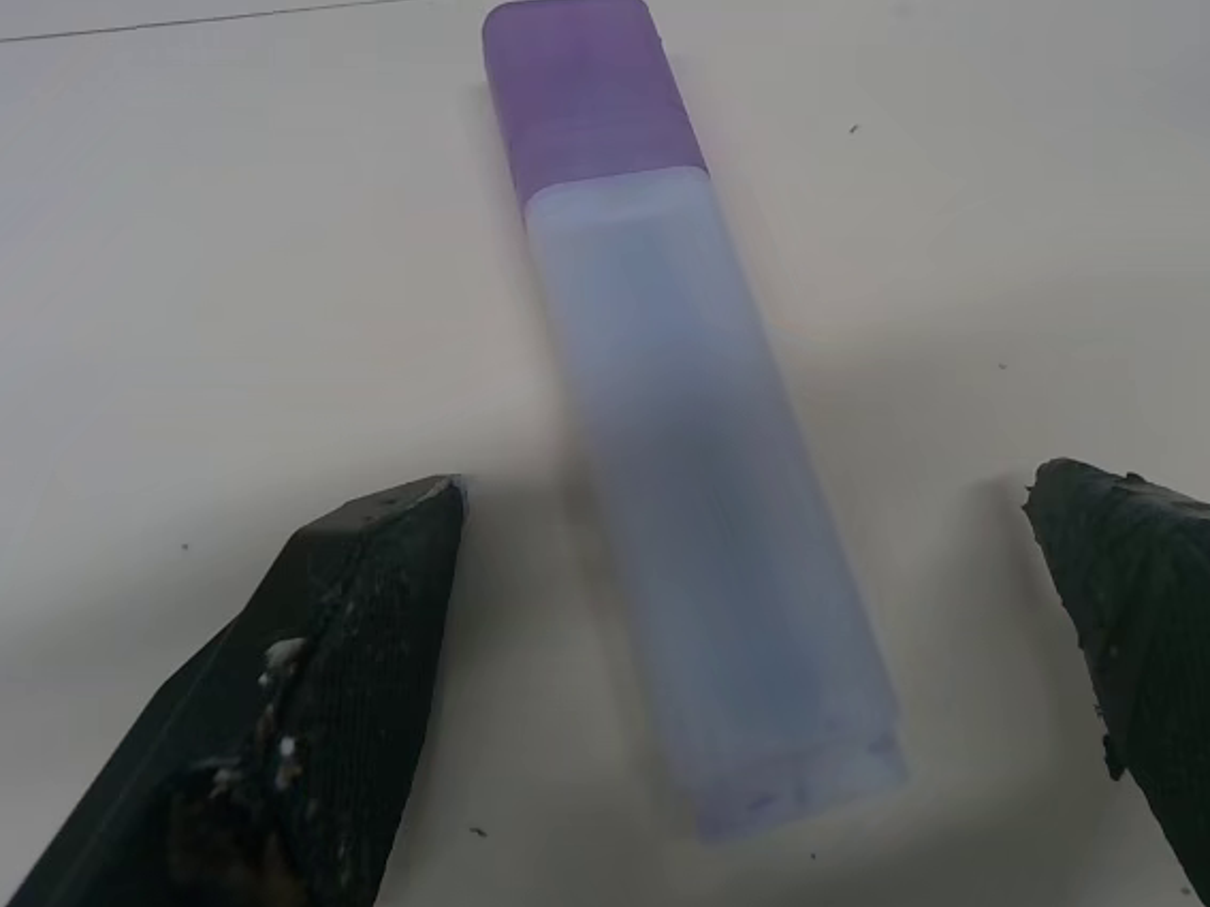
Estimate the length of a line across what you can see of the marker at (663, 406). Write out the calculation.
Real size ≈ 2.7 cm
Endpoints: (578, 433), (778, 371)
Size in pixels = √((778 − 578)² + (433 − 371)²) = 209 px
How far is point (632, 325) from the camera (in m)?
0.106
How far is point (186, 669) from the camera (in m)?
0.064
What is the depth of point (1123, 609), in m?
0.081
